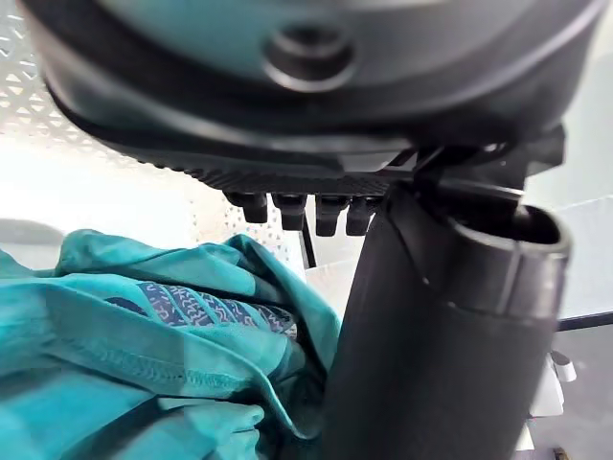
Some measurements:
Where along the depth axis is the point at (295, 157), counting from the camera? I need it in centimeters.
About 6.5 cm

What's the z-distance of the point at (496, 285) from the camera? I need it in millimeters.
About 50 mm

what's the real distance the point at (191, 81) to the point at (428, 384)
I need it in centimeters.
About 7.5 cm

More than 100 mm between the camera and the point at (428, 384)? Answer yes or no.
No

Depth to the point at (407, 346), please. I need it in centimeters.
About 6.2 cm

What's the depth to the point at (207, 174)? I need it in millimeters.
About 75 mm

